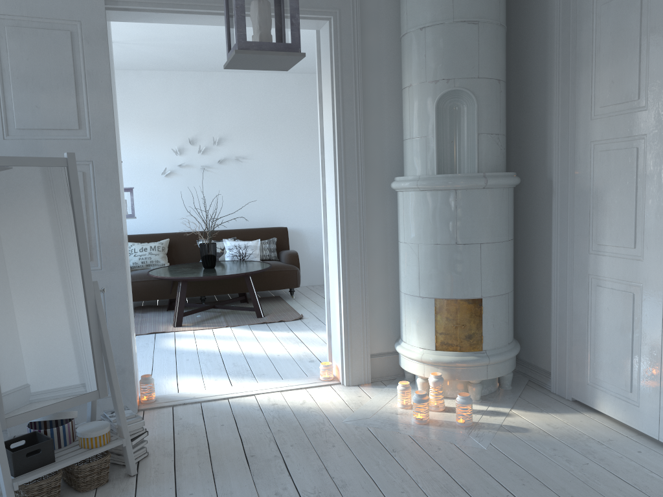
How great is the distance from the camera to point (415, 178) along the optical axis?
3.33m

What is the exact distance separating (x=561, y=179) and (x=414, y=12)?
1282 millimetres

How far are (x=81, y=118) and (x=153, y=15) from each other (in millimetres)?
741

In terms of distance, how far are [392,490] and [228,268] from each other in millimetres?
3948

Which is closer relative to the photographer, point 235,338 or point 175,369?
point 175,369

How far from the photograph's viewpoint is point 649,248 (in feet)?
9.02

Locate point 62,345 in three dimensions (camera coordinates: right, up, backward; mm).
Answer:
(-1194, -383, -2548)

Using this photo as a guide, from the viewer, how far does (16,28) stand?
294 centimetres

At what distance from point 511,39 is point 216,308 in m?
3.93

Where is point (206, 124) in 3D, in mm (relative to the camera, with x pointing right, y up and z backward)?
(-1577, 1693, -7225)

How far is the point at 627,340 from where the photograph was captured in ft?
9.57

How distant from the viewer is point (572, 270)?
328 cm

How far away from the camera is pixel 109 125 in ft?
10.4

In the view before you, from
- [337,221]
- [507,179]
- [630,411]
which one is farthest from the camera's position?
[337,221]

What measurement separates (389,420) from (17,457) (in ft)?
5.92

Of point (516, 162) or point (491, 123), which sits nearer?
point (491, 123)

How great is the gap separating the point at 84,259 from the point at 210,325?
3.07 m

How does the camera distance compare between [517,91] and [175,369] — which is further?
[175,369]

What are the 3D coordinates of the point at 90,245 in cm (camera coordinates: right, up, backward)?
(-134, 7, -319)

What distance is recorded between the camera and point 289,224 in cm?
765

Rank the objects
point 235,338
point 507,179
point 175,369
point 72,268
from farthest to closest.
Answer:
point 235,338, point 175,369, point 507,179, point 72,268

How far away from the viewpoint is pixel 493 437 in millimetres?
2916

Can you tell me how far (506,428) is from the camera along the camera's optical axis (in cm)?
302
